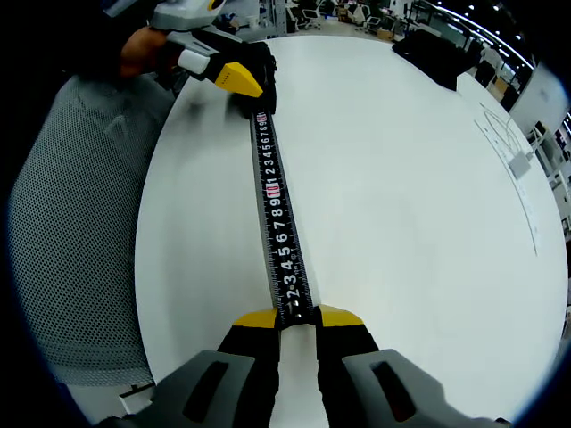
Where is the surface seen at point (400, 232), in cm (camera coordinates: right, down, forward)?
(9.0, 1.1, 14.1)

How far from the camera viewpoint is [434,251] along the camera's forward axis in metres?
0.13

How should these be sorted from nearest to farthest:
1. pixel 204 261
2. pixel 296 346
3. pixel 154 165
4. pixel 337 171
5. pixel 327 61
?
pixel 296 346 → pixel 204 261 → pixel 337 171 → pixel 154 165 → pixel 327 61

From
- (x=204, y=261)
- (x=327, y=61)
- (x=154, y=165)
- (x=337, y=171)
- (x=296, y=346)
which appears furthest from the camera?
(x=327, y=61)

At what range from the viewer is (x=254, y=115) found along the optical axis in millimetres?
185

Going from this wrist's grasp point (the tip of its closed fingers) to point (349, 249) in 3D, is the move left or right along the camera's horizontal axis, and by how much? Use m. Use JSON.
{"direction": "right", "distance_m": 0.038}

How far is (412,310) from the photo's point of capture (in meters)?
0.12

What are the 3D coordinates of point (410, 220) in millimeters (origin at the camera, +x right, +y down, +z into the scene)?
(104, 1, 144)

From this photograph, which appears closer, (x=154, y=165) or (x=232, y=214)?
(x=232, y=214)

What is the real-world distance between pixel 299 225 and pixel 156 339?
0.564 ft

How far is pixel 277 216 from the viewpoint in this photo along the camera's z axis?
140mm

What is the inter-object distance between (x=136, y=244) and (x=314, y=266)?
0.598 feet

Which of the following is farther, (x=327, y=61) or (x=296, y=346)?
(x=327, y=61)

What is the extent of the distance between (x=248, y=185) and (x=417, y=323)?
19.0 cm

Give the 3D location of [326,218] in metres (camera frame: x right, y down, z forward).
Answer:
(0.026, -0.001, 0.149)

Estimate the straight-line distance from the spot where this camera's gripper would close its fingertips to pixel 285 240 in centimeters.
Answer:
4.8

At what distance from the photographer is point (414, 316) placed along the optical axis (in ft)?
0.38

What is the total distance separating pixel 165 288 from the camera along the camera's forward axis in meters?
0.13

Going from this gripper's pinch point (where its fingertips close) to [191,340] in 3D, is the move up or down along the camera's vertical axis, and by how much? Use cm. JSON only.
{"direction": "down", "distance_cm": 3.8}

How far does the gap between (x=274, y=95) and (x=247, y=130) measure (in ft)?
0.16

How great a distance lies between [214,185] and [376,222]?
0.15 meters

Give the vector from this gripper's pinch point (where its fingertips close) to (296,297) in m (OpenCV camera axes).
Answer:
(-0.002, -0.011, -0.009)

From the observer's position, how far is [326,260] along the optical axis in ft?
0.45

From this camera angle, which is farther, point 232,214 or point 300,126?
point 300,126

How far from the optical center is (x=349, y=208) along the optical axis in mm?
151

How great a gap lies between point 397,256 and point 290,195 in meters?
0.10

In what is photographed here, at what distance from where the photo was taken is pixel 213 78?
13.7 cm
